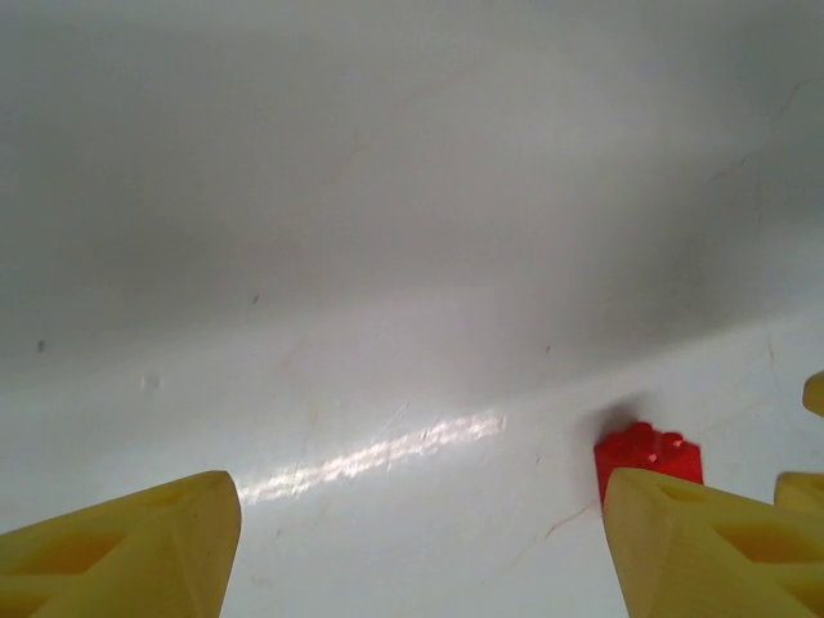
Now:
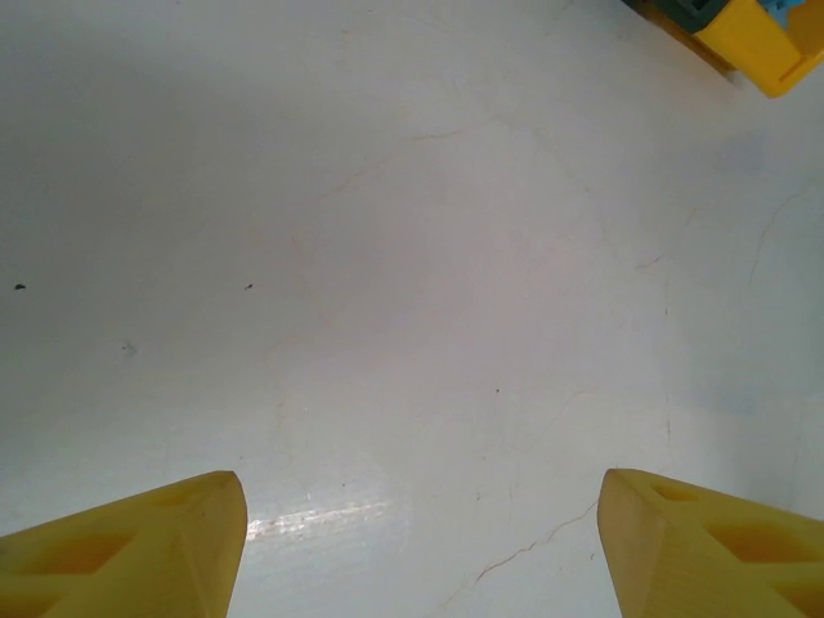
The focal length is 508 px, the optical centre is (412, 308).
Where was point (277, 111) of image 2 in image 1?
[248, 110]
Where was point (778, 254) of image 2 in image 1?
out of view
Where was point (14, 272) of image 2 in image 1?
[34, 332]
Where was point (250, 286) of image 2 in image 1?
[256, 297]
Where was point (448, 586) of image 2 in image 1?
[515, 545]
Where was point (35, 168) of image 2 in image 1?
[25, 232]
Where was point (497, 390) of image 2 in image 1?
[546, 349]
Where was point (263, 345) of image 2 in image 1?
[280, 352]
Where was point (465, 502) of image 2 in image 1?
[523, 466]
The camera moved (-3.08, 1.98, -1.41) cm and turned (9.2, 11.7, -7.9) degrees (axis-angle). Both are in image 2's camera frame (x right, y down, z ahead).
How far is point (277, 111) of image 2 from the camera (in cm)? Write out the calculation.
In image 1: (248, 110)
Lens distortion: small
Without the rotation = (248, 110) rotated by (-9.2, -11.7, 7.9) degrees = (162, 159)
Disparity in x = 162 - 277 = -115 px
Pixels from centre = 162 - 412 = -250 px
Depth = (focal length · move right - pixels from centre · move ahead) / disparity = (508 · (-3.08) - (-250) · (-1.41)) / (-115) = (-1564.64 - 352.5) / (-115) = -1917.14 / (-115) = 16.7 cm
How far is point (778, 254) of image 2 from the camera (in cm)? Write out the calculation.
In image 1: out of view, so can't triangulate
Estimated depth ≈ 42.8 cm
